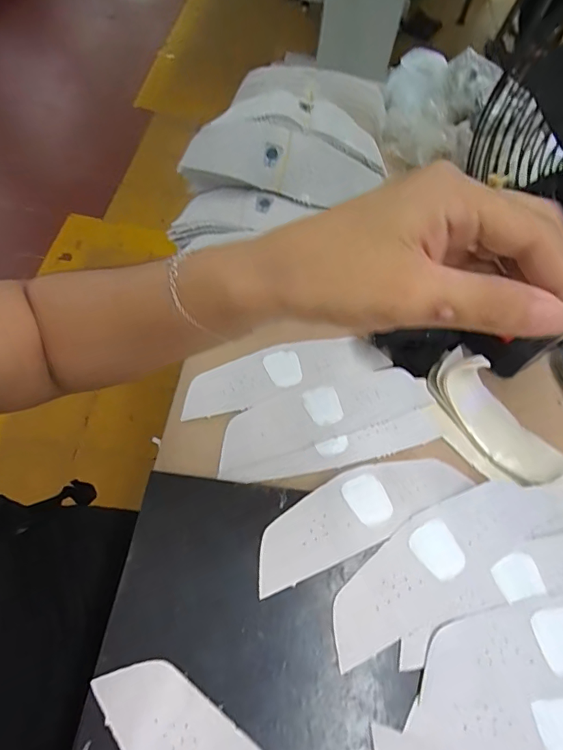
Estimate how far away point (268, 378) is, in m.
0.431
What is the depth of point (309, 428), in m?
0.409
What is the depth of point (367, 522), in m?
0.345
